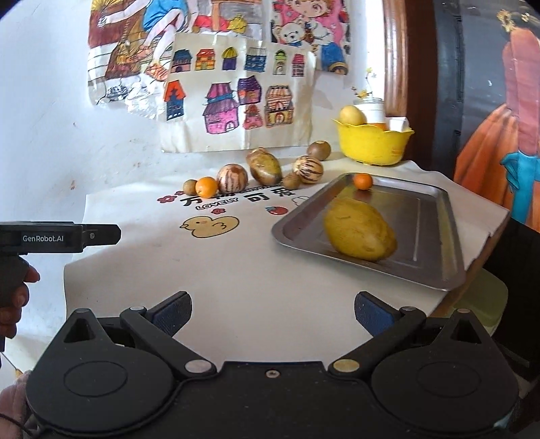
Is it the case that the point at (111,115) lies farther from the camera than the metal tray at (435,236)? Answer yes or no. yes
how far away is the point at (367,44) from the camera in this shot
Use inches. 22.0 inches
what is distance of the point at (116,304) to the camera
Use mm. 179 millimeters
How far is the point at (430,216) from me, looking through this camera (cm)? 31.5 centimeters
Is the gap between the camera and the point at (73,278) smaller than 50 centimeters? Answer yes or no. yes
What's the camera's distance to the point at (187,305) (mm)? 112 millimeters
